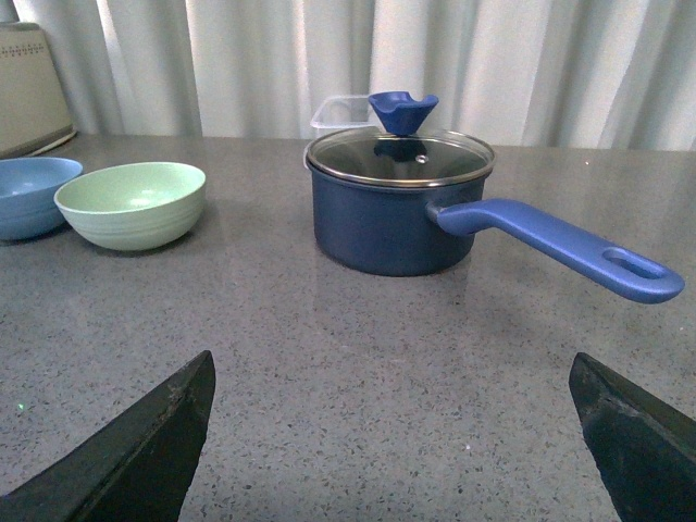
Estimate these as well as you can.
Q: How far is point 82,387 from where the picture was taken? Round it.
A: 27 centimetres
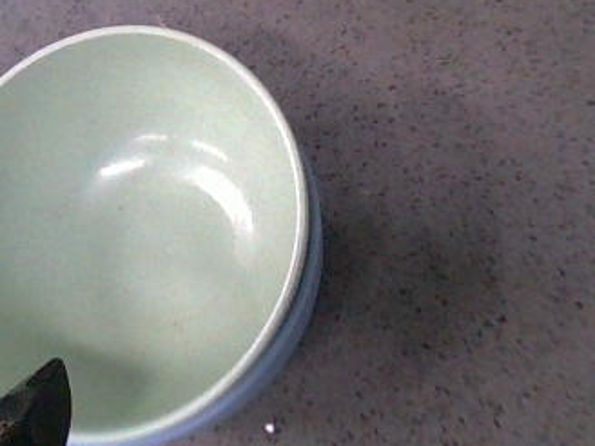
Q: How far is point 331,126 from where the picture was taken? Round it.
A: 31 centimetres
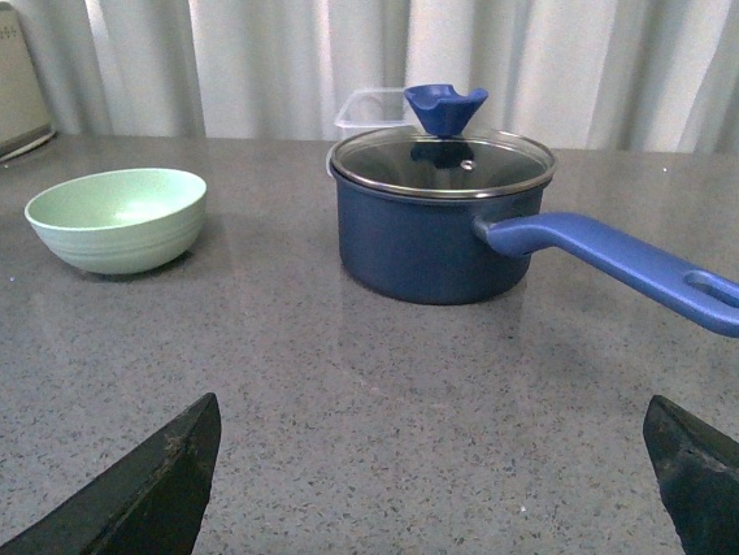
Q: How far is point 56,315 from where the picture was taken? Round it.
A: 38 centimetres
